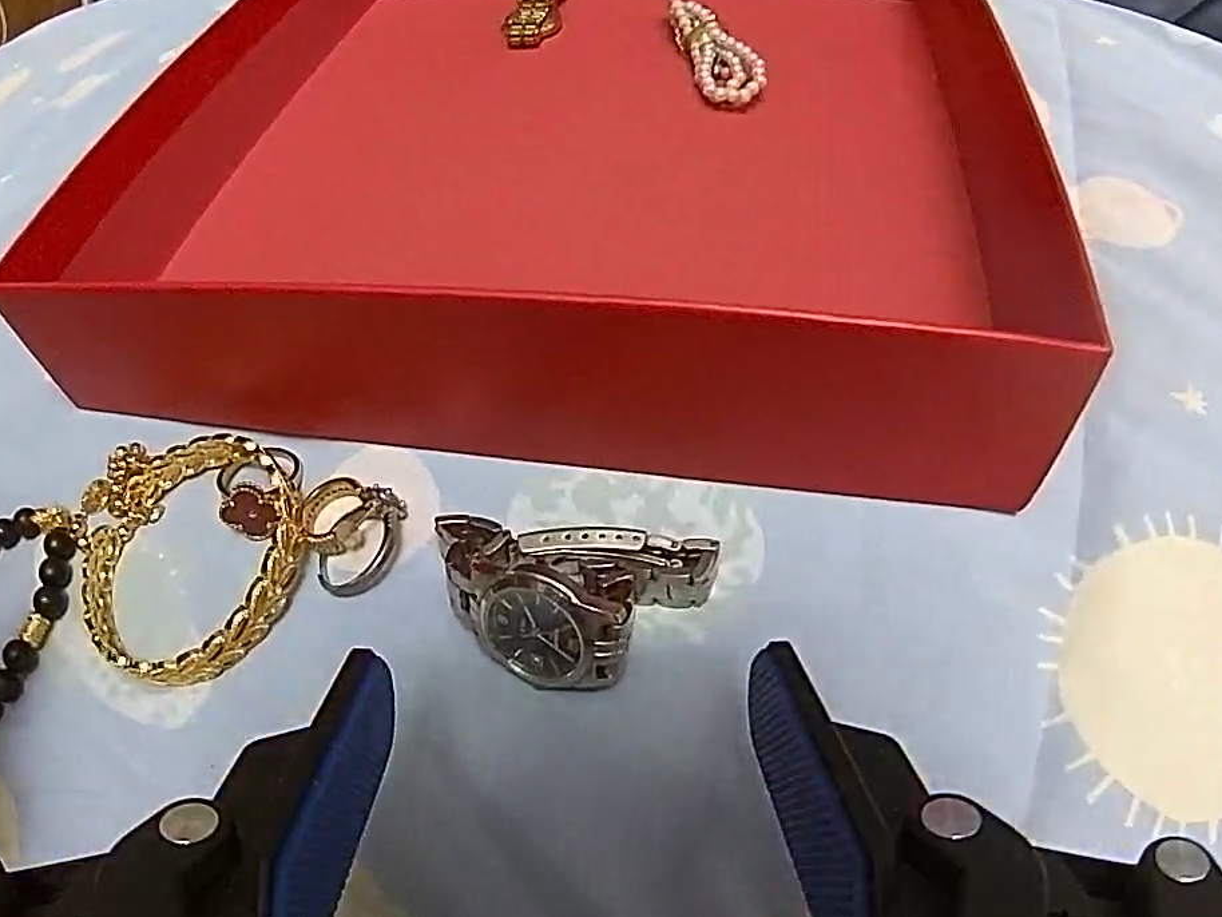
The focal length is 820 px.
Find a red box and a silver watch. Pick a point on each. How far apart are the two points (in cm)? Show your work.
Red box: pixel (554, 395), depth ≈ 15.0 cm
Silver watch: pixel (554, 615), depth ≈ 13.8 cm
Offset in the image plane ≈ 3.8 cm
Depth offset = 15.0 − 13.8 = 1.2 cm
Distance = √(offset in the image plane² + depth offset²) = √(3.8² + 1.2²) = 4.0 cm
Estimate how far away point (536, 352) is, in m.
0.141
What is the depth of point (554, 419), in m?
0.156
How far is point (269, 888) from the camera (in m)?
0.069
